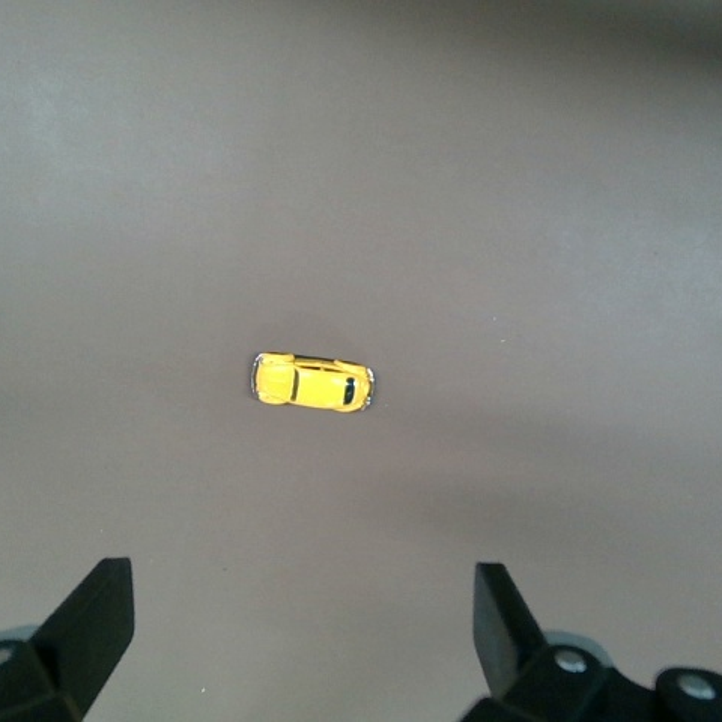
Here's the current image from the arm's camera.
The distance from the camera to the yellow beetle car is 52.8 cm.
